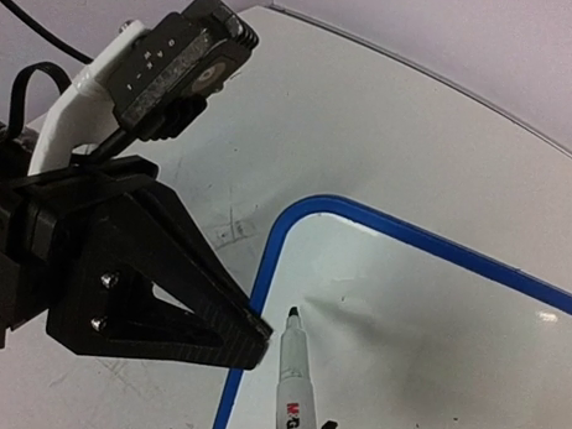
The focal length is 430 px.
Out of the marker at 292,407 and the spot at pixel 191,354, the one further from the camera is the spot at pixel 191,354.
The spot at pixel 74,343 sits 0.15 m from the camera.
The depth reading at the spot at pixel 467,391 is 0.13 m.
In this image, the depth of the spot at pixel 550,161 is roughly 0.45 m.
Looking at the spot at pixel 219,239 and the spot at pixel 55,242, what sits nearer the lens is the spot at pixel 55,242.
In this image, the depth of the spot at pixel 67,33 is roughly 0.50 m.
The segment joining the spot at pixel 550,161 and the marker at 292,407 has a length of 0.49 m.
